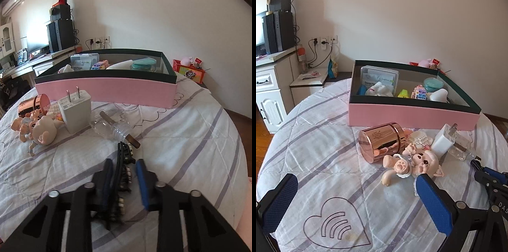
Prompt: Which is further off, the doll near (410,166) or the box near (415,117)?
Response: The box

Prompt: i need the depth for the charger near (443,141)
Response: 187 mm

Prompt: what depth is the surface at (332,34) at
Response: 1086 mm

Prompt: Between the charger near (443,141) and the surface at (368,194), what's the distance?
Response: 123 mm

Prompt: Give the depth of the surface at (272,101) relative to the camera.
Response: 866 mm

